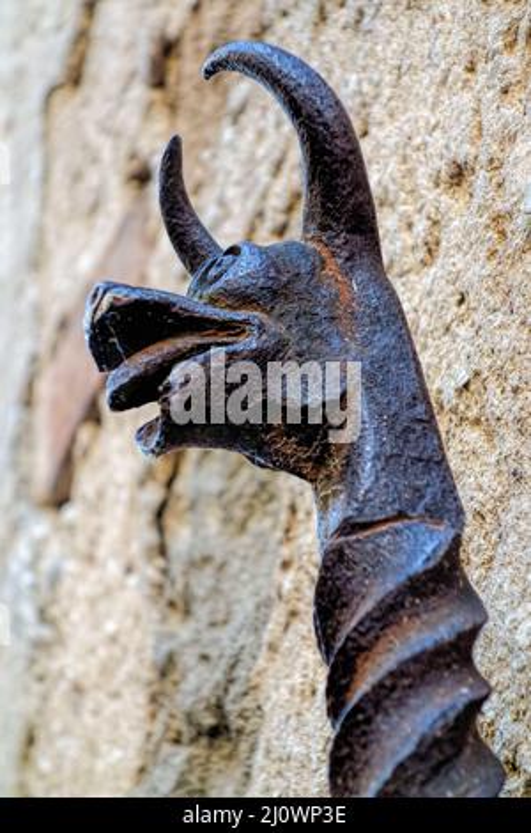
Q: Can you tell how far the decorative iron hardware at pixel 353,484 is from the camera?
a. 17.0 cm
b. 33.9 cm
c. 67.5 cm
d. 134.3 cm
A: b
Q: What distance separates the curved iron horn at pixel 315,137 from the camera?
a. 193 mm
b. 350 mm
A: b
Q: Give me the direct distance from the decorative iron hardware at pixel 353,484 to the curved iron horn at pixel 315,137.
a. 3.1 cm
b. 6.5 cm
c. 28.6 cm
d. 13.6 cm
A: b
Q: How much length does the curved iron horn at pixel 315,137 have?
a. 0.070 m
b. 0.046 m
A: b
